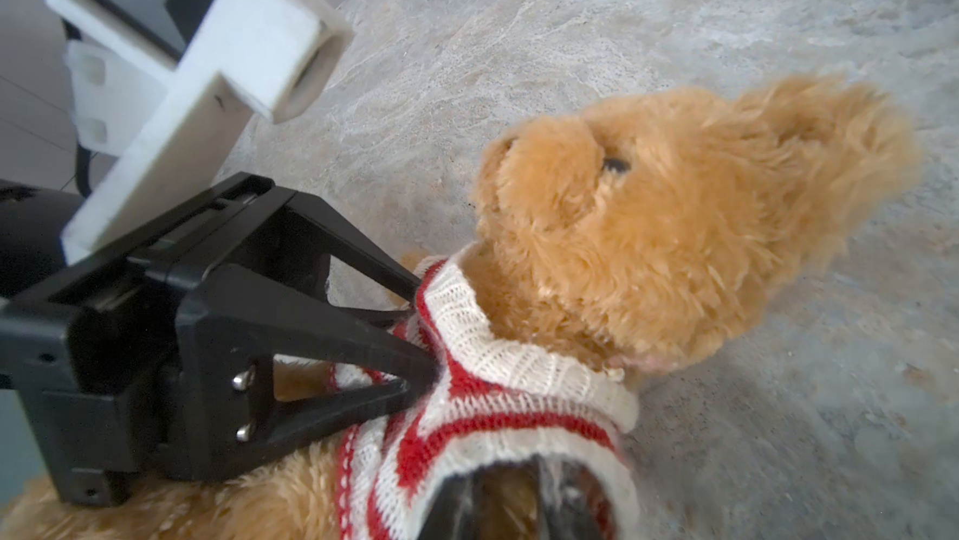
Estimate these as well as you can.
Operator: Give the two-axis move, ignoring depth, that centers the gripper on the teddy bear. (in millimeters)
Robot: 47 mm to the right, then 52 mm up
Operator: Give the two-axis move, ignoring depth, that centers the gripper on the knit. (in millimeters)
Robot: 5 mm to the right, then 17 mm up
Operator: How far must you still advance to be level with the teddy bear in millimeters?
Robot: around 38 mm
